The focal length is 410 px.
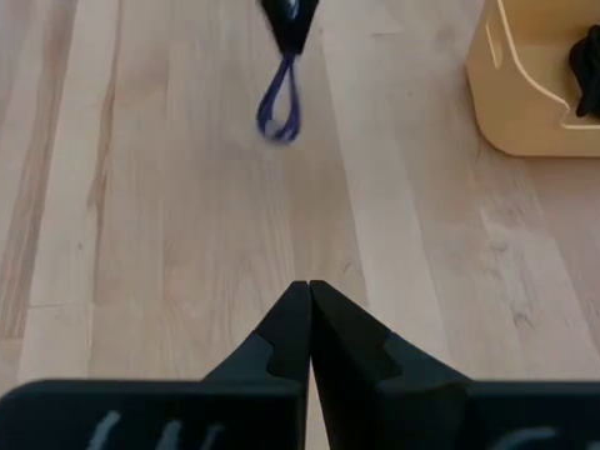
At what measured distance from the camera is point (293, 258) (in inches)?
11.26

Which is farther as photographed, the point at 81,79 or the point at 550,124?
the point at 81,79

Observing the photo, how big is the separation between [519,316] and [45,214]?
0.343m

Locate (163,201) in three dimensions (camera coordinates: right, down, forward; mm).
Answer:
(-104, -17, 299)

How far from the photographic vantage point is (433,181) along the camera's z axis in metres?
0.318

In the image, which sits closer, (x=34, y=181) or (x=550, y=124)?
(x=550, y=124)

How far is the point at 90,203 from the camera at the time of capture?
0.296 m

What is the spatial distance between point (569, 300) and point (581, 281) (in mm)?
18

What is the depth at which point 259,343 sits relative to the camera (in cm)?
6.9

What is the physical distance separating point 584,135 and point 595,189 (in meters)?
0.056

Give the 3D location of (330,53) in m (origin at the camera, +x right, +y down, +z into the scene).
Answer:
(0.026, -0.154, 0.368)

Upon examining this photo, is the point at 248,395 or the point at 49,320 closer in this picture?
the point at 248,395

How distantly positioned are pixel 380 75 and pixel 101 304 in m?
0.291

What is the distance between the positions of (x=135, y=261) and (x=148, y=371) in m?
0.076

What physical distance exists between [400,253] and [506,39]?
0.158 m

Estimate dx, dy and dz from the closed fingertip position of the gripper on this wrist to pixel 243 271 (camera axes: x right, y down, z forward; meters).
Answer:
(-0.042, 0.013, 0.170)

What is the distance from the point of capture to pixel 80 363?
248 mm

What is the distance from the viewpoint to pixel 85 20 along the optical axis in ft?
1.233

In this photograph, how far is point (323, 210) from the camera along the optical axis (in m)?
0.303

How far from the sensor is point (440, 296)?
0.280 meters

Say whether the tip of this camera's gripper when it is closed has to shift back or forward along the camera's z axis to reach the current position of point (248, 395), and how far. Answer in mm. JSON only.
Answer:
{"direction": "back", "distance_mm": 75}

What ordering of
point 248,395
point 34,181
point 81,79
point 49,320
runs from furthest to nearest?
point 81,79, point 34,181, point 49,320, point 248,395

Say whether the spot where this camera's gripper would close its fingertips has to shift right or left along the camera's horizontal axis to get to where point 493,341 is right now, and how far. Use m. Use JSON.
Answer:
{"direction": "right", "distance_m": 0.121}

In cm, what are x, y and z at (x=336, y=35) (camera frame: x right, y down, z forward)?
(3.3, -17.5, 37.8)

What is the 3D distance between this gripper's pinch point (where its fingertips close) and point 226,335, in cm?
16.8

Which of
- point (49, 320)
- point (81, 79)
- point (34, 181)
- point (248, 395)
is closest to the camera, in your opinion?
point (248, 395)

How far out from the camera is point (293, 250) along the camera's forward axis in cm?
28.8
